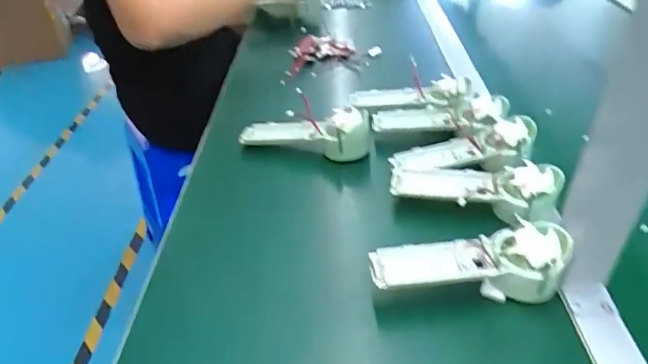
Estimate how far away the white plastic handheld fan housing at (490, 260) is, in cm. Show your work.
Endpoints: (368, 258), (571, 258)
Real span ≈ 18.9 cm
Apparent span = 571 - 368 = 203 px
Focal length ≈ 470 px
Depth = focal length * real span / apparent span = 470 * 18.9 / 203 = 43.8 cm
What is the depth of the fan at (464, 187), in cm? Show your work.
Endpoints: (390, 192), (564, 184)
Real span ≈ 19.1 cm
Apparent span = sqrt((564 - 390)^2 + (192 - 184)^2) = 174 px
Depth = focal length * real span / apparent span = 470 * 19.1 / 174 = 51.6 cm
